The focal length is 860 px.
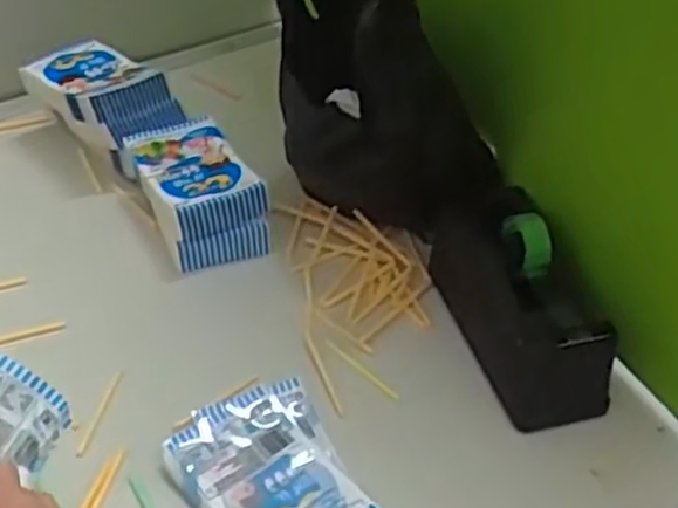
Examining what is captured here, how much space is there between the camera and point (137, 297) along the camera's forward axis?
0.58 meters

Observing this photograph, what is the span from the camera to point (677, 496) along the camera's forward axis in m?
0.47

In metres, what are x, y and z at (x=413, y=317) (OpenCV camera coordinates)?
(0.050, 0.042, 0.570)

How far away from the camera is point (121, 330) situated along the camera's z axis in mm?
561

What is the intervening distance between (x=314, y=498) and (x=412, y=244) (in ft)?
0.74

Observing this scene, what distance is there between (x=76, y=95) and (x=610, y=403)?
16.84 inches

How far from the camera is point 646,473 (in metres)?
0.48

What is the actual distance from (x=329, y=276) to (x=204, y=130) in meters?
0.15

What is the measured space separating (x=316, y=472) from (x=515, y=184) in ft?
0.78

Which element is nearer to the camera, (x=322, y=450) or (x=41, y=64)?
(x=322, y=450)

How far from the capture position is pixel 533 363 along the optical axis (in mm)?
489

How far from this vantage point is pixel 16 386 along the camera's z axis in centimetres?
39.8

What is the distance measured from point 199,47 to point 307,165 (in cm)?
33.4

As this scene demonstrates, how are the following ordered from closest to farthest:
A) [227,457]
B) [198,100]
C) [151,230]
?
[227,457] < [151,230] < [198,100]

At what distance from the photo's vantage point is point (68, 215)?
25.56 inches

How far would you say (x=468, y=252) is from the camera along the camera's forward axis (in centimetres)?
53.6

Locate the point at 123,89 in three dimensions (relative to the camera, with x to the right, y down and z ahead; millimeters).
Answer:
(-161, -123, 645)

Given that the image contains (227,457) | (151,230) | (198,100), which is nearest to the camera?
(227,457)

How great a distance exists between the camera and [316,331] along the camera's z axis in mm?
549

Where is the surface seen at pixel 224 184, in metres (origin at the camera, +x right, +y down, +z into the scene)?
(-0.080, -0.048, 0.599)

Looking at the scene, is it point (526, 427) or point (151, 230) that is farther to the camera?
point (151, 230)

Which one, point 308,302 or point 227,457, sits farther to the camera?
point 308,302

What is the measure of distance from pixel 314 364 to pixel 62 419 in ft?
0.57
